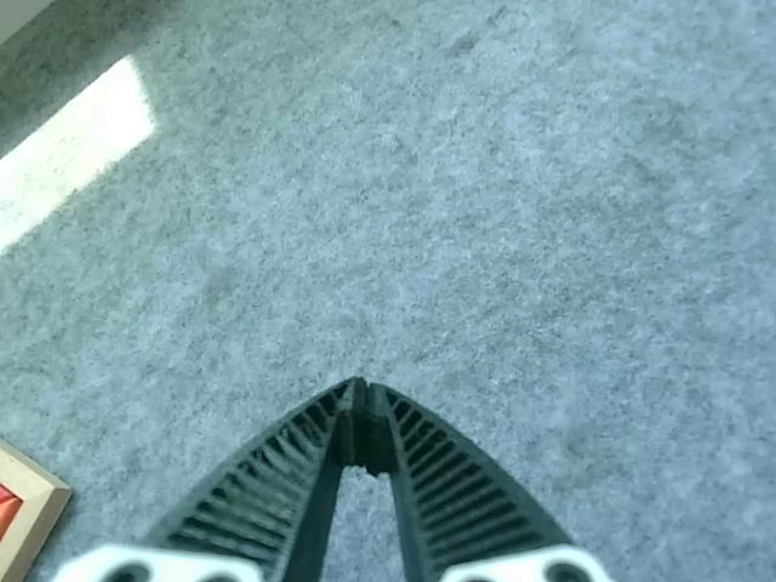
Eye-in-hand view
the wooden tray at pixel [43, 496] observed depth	18.7 cm
